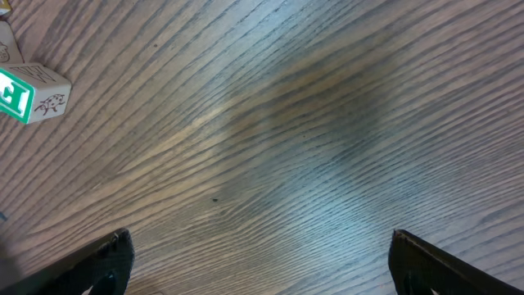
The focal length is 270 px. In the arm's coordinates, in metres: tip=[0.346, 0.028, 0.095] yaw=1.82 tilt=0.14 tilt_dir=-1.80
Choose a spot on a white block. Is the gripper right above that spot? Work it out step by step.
White block: pixel (35, 89)
Where the gripper would land: (278, 144)
Error right in the picture ≈ -0.158 m
Error up in the picture ≈ 0.039 m
Picture right, in the arm's axes = (cos(yaw), sin(yaw)) = (cos(1.82), sin(1.82)) = (-0.247, 0.969)
Picture up, in the arm's axes = (-sin(yaw), cos(yaw)) = (-0.969, -0.247)
Move = error right * picture right + error up * picture up = -0.158 * (-0.247, 0.969) + 0.039 * (-0.969, -0.247) = (0.001, -0.163) m
Target = tip + move = (0.346, 0.028) + (0.001, -0.163) = (0.347, -0.135) m
Distance to move = sqrt(0.001^2 + (-0.163)^2) = 0.163 m
Lined up (within 0.02 m)? 0.163 >= 0.02, so no
